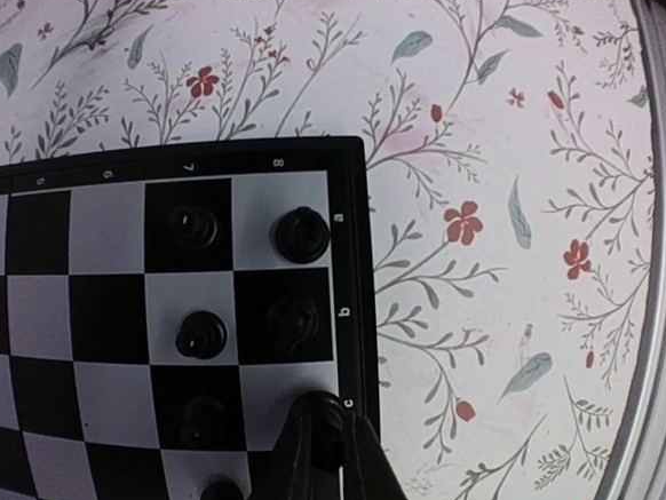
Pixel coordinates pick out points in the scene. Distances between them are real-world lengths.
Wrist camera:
Say how far the spot at (446,283) is from the spot at (12,307).
about 6.8 inches
The spot at (12,307) — depth?
about 4.5 inches
The spot at (624,396) is how far from the camera?
about 6.2 inches
Distance from camera: which is greater, the spot at (490,50) or the spot at (41,287)?
the spot at (490,50)
